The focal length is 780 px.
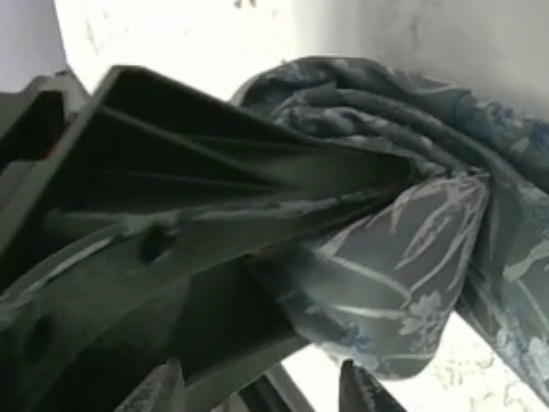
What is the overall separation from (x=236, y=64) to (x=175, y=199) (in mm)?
152

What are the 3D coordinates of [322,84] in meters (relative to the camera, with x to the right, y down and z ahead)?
(0.013, -0.034, 0.222)

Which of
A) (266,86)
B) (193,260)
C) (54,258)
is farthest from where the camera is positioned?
(266,86)

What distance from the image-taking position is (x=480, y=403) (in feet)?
0.75

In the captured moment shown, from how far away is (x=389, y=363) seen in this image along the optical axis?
0.20 metres

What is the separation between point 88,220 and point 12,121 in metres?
0.04

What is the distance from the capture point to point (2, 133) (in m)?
0.17

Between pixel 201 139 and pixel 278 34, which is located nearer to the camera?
pixel 201 139

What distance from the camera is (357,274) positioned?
0.18m

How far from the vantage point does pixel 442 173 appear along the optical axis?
191mm

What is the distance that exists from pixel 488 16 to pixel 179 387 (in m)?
0.11

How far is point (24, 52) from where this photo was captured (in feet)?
2.17

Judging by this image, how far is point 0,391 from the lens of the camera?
0.405ft

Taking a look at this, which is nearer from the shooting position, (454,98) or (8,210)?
(8,210)

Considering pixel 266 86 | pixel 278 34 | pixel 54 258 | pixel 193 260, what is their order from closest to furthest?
1. pixel 54 258
2. pixel 193 260
3. pixel 266 86
4. pixel 278 34

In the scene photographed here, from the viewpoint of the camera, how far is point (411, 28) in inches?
8.07

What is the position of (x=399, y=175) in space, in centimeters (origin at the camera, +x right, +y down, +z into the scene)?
(3.1, -0.7, 19.4)

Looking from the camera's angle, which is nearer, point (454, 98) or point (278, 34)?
point (454, 98)

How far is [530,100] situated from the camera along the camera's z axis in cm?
17.3

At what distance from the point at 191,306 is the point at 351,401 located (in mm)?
78

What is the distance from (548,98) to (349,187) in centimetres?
4.8

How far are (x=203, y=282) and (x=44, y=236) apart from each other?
6.3 centimetres

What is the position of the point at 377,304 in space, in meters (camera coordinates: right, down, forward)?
(0.024, 0.023, 0.182)
